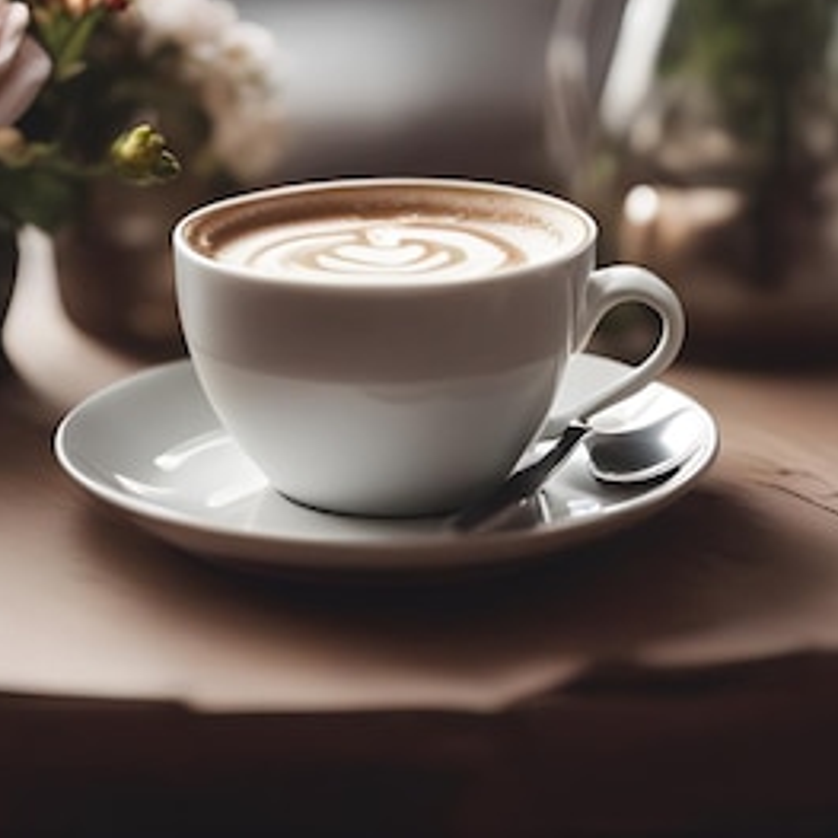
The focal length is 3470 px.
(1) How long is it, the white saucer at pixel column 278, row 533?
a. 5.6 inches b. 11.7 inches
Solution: a
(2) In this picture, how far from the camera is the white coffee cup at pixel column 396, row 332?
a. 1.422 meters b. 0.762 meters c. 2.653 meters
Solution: b
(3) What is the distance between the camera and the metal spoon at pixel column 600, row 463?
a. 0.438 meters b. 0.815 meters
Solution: b
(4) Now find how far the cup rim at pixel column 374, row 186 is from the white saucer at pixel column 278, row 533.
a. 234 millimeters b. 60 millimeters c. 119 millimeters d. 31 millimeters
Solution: c
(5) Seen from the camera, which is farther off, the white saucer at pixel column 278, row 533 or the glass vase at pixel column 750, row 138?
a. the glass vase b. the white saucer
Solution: a
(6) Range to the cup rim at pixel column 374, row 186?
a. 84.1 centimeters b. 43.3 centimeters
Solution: a
